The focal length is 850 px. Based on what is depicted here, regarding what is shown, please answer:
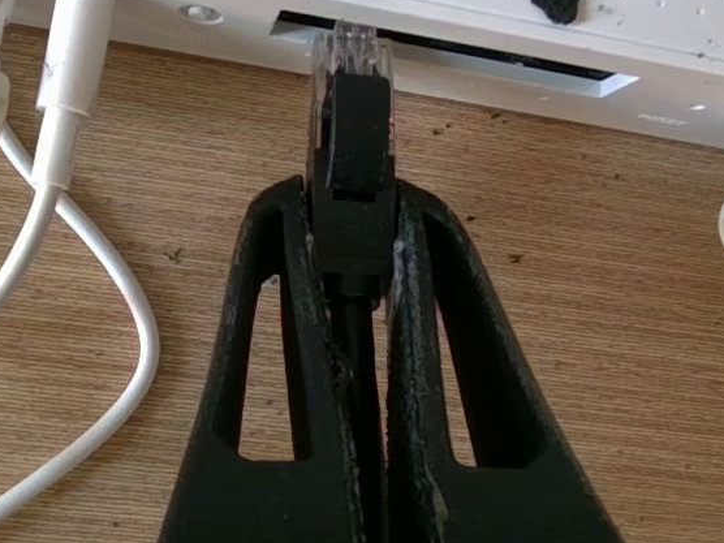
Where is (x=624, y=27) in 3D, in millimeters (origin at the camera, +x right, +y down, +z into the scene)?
(37, -35, 125)

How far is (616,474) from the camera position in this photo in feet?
0.514

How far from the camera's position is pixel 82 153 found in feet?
0.453

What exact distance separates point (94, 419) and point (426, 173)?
0.232 ft

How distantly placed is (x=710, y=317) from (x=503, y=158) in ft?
0.159

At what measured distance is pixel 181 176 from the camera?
0.467ft

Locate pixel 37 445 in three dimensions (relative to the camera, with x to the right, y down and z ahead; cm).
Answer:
(-5.3, 2.9, 13.4)

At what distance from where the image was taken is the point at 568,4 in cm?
12.1

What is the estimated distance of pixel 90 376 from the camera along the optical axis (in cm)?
13.7

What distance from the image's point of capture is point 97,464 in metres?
0.136

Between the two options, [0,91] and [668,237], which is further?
[668,237]

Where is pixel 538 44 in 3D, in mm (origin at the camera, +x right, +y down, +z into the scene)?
(25, -33, 125)

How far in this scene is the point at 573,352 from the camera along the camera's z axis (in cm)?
15.6

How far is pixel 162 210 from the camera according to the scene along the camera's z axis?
5.55 inches

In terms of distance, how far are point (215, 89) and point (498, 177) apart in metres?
0.052

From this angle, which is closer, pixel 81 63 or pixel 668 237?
pixel 81 63

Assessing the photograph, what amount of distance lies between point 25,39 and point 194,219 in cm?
4.3

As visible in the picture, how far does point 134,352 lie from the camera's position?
0.456 ft

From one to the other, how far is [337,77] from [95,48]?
3.6cm

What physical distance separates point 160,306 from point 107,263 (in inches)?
0.46
